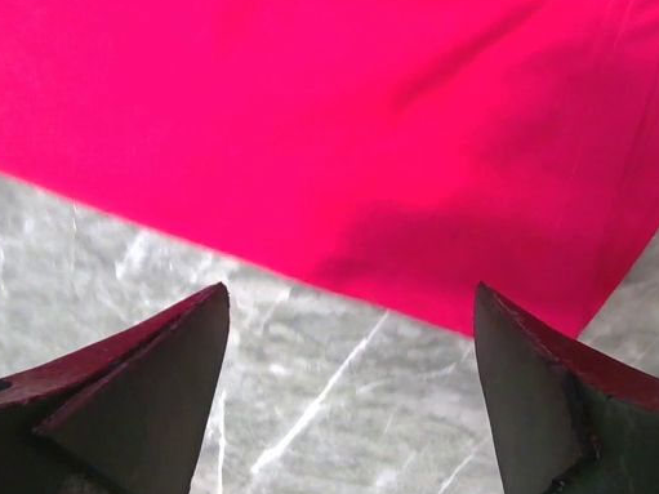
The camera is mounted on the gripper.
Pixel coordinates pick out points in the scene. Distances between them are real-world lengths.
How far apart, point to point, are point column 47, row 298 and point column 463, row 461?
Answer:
8.2 in
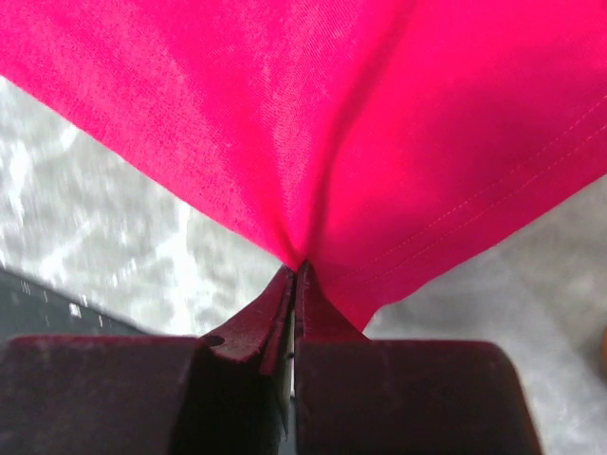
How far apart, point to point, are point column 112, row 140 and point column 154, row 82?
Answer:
1.2 in
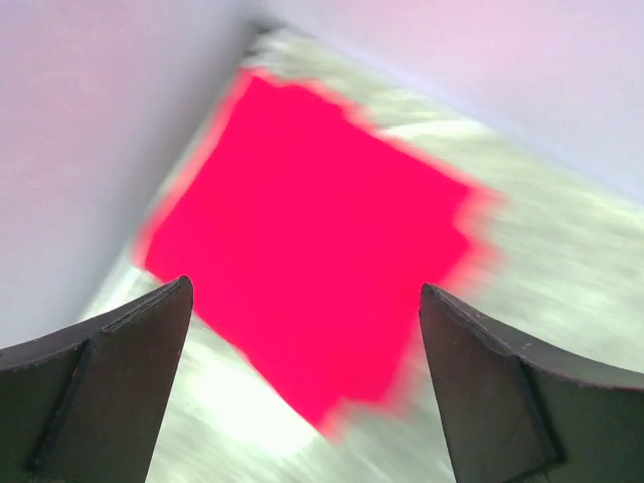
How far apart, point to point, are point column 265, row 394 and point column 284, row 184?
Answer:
7.5 in
